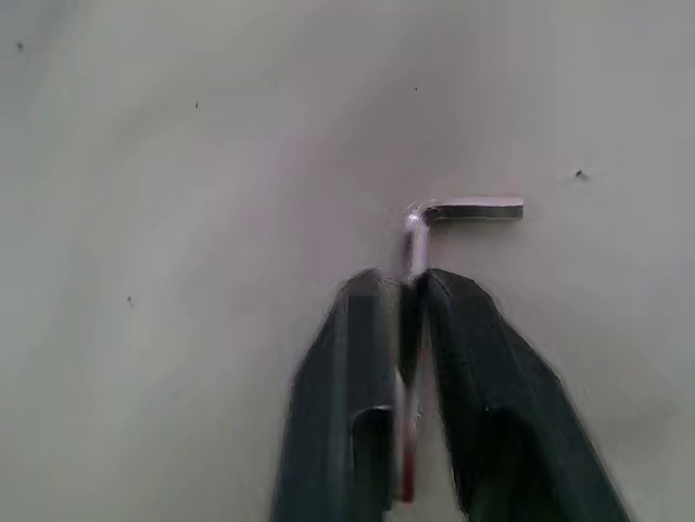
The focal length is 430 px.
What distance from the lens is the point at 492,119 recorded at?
4.25 inches

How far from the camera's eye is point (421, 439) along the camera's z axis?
0.089m

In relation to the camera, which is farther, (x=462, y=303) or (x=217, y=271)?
(x=217, y=271)

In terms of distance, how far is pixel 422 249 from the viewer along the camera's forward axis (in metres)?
0.102

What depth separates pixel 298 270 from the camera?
107mm

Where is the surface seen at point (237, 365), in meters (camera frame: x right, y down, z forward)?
(-0.026, 0.025, 0.104)

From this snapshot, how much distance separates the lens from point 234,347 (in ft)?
0.344

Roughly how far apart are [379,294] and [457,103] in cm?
5.9

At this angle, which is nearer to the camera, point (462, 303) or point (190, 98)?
point (462, 303)

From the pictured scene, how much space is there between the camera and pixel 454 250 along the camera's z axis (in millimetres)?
103

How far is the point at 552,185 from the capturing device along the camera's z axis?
0.341 feet

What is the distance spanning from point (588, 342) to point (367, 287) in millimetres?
52

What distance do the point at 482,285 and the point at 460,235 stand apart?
0.042 ft

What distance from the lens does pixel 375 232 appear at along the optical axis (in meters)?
0.106

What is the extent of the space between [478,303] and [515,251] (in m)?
0.031

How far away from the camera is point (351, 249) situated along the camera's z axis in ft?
0.346

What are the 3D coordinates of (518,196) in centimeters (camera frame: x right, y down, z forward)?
(4.2, -1.6, 10.4)

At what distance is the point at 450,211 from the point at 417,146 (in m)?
0.019

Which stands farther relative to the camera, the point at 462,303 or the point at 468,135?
the point at 468,135

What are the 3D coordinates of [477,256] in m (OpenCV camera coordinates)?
(0.031, -0.001, 0.102)

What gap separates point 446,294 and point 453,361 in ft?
0.048
